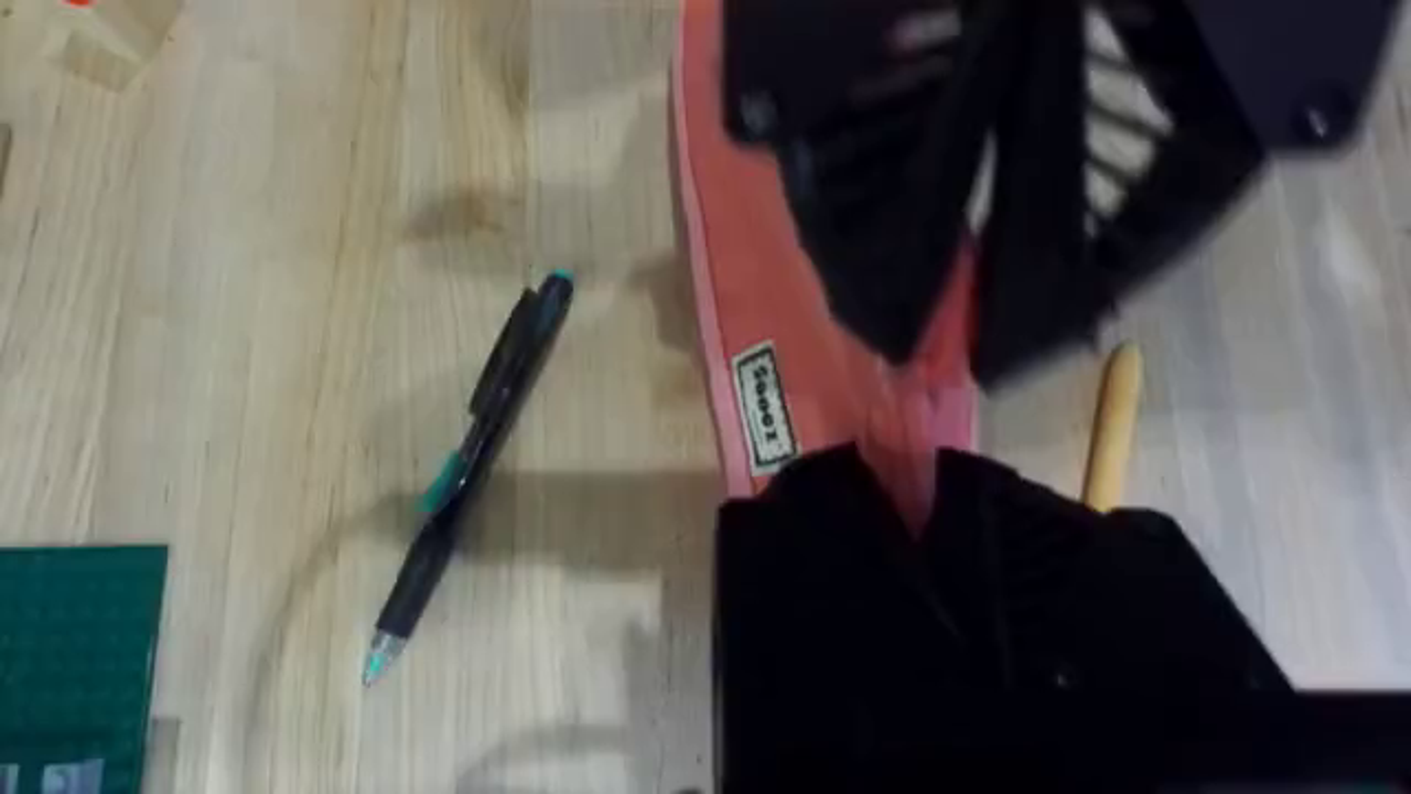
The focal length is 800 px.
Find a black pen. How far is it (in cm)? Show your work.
Pixel: (541, 309)
Edges: (364, 682), (557, 273)
Apparent size = √((557 − 364)² + (682 − 273)²) = 452 px
Real size ≈ 14.5 cm
Depth = focal length × real size ÷ apparent size = 800 × 14.5 ÷ 452 = 25.7 cm
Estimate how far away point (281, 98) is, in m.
0.294
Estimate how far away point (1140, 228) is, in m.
0.130
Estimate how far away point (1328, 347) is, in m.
0.290
